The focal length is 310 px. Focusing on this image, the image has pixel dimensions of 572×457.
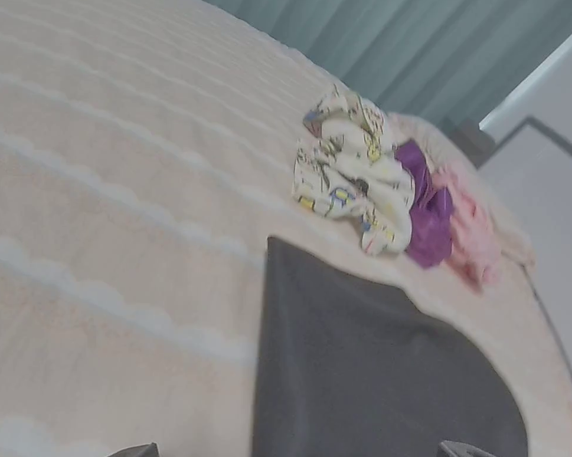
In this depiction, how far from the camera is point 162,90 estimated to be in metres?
0.333

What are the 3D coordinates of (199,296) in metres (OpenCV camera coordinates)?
(-0.052, 0.039, 0.175)

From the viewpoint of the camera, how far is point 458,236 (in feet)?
1.425

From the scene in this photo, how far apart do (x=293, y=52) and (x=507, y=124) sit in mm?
1084

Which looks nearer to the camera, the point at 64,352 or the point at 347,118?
the point at 64,352

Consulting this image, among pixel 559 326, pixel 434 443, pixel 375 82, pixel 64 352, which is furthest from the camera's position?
pixel 375 82

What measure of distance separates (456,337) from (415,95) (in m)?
1.608

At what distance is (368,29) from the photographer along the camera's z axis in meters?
1.350

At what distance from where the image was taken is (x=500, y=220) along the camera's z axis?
802mm

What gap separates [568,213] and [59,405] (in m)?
1.239

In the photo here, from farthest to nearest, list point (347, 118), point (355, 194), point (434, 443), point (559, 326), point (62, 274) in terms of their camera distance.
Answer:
point (559, 326), point (347, 118), point (355, 194), point (434, 443), point (62, 274)

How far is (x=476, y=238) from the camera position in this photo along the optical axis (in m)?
0.433

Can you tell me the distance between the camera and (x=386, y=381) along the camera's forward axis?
0.177 meters

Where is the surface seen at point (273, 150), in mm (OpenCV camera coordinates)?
(-15, -93, 366)

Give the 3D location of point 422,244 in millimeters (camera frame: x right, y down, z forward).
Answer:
(176, 16, 377)

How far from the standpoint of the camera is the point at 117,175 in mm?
208

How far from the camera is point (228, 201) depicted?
0.832ft

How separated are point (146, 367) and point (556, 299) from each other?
1028 mm

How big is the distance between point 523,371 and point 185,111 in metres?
0.623

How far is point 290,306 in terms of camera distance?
7.13 inches

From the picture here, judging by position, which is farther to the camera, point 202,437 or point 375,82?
point 375,82

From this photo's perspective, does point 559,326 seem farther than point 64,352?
Yes

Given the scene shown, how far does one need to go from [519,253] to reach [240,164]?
0.955 m
